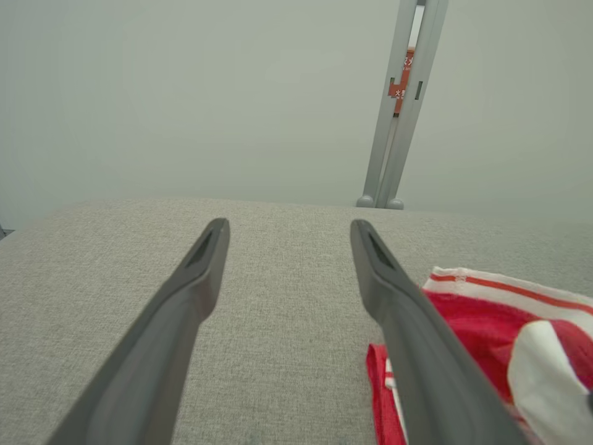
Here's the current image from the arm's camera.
Is it pixel (475, 75) or pixel (401, 296) that's closer to the camera?
A) pixel (475, 75)
B) pixel (401, 296)
B

Pixel (149, 174) vs pixel (202, 270), which is nearer the lens?
A) pixel (149, 174)
B) pixel (202, 270)
B

what is distance of pixel (293, 126) to the camera
A) 45.1 inches
B) 25.0 inches
B

Report the depth value at pixel (278, 305).
A) 28.5 inches
B) 49.1 inches
C) 16.5 inches
D) 9.6 inches
D

